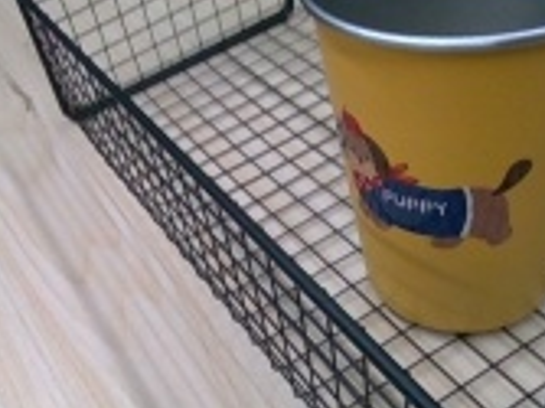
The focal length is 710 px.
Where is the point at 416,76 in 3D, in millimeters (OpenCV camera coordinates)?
(31, -28, 167)

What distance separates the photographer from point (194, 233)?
29.0 cm

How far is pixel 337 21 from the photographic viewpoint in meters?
0.170

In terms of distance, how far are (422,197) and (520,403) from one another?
0.073 m

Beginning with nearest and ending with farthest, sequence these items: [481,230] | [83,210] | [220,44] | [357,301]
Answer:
[481,230]
[357,301]
[83,210]
[220,44]

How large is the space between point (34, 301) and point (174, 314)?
0.201ft

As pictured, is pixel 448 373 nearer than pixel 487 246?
No

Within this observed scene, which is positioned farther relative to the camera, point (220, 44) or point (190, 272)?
point (220, 44)

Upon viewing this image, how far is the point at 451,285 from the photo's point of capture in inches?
8.64

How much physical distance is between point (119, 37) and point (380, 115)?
293mm

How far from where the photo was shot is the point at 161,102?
369 millimetres

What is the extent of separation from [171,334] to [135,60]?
0.674 ft

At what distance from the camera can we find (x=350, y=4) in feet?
0.723

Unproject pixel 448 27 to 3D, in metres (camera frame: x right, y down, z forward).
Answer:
(0.053, -0.054, 0.237)

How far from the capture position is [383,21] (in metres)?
0.231

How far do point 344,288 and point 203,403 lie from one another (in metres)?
0.065

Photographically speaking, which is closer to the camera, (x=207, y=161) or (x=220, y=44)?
(x=207, y=161)

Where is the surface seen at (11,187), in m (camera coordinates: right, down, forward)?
(-0.129, -0.009, 0.336)

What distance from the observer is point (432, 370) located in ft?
0.767

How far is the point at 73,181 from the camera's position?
0.334m

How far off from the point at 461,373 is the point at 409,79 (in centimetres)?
10.5

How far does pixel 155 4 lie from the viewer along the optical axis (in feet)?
1.512

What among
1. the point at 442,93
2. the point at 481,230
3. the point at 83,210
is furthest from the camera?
the point at 83,210
